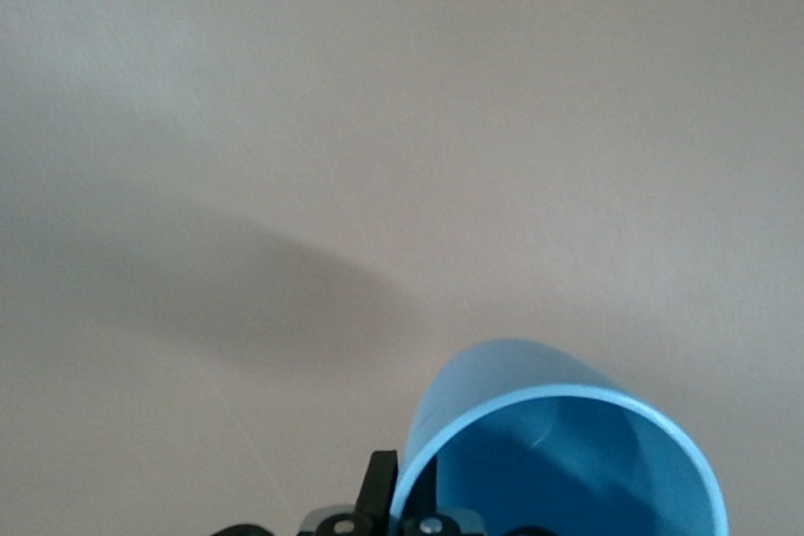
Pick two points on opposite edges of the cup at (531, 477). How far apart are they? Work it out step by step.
Physical size ≈ 7.4 cm
Edge pixels: (399, 475), (716, 481)
Size in pixels = √((716 − 399)² + (481 − 475)²) = 317 px
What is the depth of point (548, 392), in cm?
13.0
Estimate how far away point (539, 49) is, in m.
0.312
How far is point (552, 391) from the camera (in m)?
0.129
